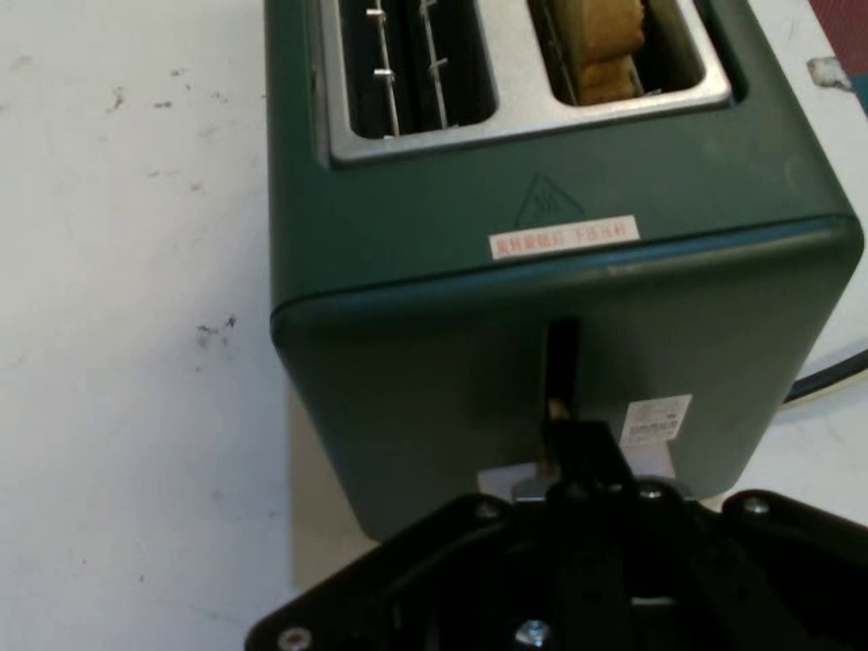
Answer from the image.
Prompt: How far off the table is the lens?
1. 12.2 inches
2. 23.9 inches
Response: 1.

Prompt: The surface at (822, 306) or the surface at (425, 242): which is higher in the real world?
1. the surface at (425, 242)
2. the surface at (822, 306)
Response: 1.

